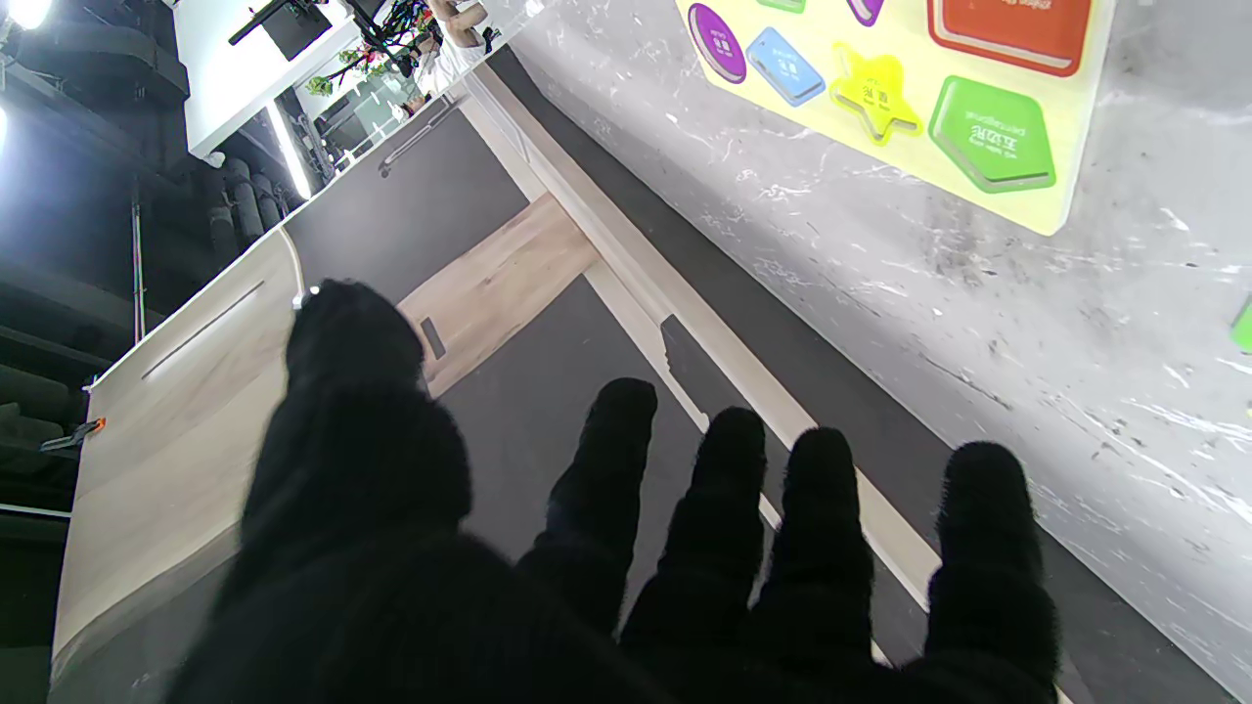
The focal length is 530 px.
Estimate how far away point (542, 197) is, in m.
0.835
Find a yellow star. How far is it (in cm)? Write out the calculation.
Location: (874, 94)
Edges: (855, 50), (887, 142)
Size in the image = √((887 − 855)² + (142 − 50)²) = 97 px
True size ≈ 4.3 cm
Distance from the camera = focal length × true size ÷ size in the image = 530 × 4.3 ÷ 97 = 23.5 cm
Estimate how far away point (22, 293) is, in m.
1.958
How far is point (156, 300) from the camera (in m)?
2.349
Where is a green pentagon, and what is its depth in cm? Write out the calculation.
Location: (991, 136)
Edges: (929, 122), (1052, 157)
Size in the image = √((1052 − 929)² + (157 − 122)²) = 128 px
True size ≈ 4.5 cm
Distance from the camera = focal length × true size ÷ size in the image = 530 × 4.5 ÷ 128 = 18.6 cm
